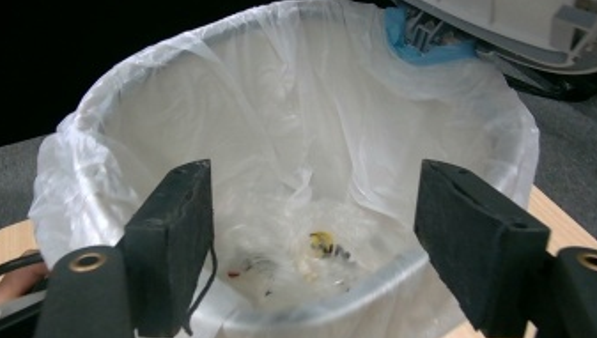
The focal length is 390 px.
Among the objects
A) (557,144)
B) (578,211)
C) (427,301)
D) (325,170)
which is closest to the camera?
(427,301)

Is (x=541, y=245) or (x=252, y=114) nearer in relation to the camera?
(x=541, y=245)

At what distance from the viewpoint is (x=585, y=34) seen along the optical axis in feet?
0.45

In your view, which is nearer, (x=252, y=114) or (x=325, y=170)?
(x=252, y=114)

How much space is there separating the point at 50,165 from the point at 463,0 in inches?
8.81

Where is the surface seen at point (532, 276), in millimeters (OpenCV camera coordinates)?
(42, 20, 72)

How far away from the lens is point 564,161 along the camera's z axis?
52.94 inches

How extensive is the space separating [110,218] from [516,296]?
137mm

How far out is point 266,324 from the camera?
4.94 inches

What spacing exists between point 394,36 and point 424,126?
5.8cm

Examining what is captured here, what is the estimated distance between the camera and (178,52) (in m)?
0.22

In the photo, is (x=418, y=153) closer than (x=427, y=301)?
No

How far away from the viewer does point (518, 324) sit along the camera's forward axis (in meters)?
0.07

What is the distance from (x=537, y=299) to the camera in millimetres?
71

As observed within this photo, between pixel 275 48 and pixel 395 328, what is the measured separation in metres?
0.19

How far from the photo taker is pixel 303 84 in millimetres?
293

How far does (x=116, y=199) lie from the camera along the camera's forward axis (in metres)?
0.16

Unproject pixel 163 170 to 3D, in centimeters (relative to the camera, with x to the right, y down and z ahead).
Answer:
(-9.3, 0.1, 26.2)

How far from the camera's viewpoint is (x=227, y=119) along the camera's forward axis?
0.923 feet

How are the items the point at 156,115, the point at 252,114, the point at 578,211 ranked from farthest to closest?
the point at 578,211, the point at 252,114, the point at 156,115

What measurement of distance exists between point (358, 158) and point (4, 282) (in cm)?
26.5

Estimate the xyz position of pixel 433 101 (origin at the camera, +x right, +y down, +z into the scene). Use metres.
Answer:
(0.078, -0.039, 0.227)

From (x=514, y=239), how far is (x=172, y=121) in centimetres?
22.0
